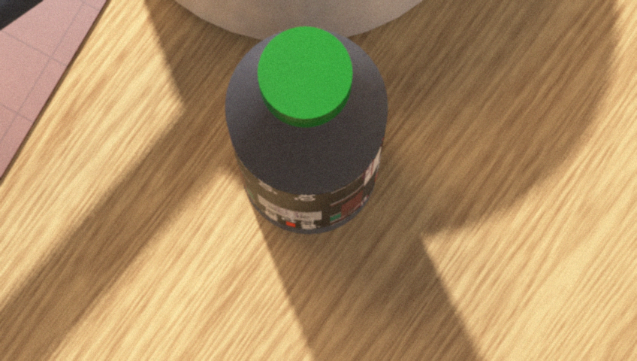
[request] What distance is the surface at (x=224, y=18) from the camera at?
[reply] 651 millimeters
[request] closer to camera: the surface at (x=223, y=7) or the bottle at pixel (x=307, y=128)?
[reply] the bottle at pixel (x=307, y=128)
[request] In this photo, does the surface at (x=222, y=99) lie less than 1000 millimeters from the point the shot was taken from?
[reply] yes
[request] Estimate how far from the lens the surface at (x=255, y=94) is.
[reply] 531 millimeters
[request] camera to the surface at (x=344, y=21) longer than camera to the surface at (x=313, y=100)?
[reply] yes
